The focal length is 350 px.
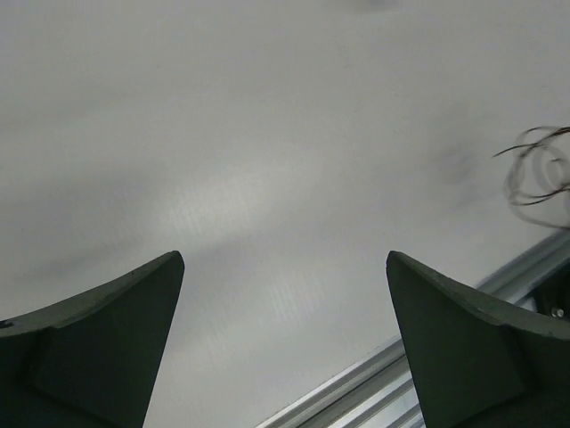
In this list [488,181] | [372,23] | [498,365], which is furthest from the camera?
[488,181]

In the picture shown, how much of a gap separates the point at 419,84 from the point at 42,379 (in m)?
0.391

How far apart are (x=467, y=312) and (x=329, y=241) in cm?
24.1

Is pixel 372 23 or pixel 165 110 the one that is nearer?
pixel 165 110

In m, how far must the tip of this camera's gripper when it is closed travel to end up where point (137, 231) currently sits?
0.155

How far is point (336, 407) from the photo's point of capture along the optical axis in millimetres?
331

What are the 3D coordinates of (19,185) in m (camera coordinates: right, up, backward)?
(-0.175, 0.028, -0.239)

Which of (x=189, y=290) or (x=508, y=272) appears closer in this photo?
(x=189, y=290)

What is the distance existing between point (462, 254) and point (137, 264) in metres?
0.338

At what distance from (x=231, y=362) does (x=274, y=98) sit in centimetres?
23.0

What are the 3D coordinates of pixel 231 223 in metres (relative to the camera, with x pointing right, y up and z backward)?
(-0.036, 0.001, -0.290)

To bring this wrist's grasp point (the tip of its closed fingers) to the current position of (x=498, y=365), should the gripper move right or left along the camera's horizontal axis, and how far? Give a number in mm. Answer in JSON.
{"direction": "right", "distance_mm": 48}

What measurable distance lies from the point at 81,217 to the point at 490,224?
0.419 metres

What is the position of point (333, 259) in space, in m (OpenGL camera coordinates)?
(0.056, -0.033, -0.324)

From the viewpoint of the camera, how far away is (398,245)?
350 mm

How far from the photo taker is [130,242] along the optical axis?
0.263 metres

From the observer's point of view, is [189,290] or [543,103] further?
[543,103]

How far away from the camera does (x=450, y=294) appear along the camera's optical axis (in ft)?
0.301

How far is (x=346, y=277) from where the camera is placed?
0.329 meters

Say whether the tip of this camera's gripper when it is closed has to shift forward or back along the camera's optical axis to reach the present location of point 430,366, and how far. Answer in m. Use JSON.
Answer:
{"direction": "back", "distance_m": 0.047}

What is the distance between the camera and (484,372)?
7.4 cm

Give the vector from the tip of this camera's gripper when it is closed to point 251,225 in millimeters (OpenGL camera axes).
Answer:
(-18, 17, -146)

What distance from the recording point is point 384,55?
13.32 inches

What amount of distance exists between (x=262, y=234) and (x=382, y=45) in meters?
0.226

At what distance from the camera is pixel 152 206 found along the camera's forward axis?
268 mm

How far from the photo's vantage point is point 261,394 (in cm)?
30.3

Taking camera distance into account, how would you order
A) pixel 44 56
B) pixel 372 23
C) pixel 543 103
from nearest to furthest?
1. pixel 44 56
2. pixel 372 23
3. pixel 543 103
